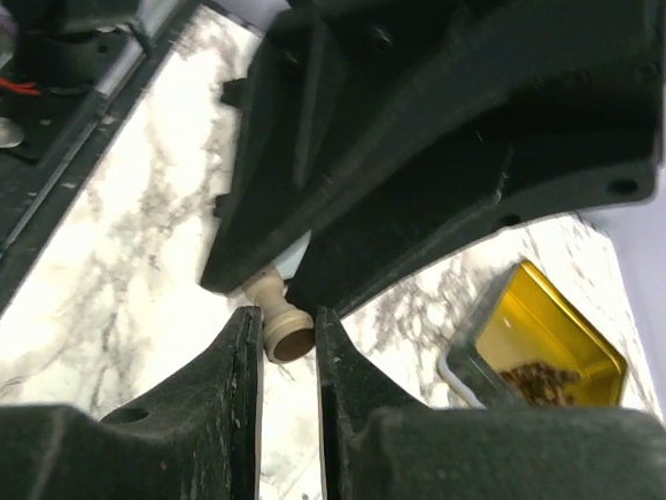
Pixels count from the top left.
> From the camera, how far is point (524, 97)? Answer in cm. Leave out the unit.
14.0
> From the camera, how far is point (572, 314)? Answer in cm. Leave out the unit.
57.5
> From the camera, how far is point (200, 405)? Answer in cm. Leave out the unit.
7.5
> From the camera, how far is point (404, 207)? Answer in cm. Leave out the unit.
15.9
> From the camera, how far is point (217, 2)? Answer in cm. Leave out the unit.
62.8
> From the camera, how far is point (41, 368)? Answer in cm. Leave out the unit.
32.1
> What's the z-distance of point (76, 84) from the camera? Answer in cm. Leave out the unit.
43.1
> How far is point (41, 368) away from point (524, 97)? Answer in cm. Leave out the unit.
33.0
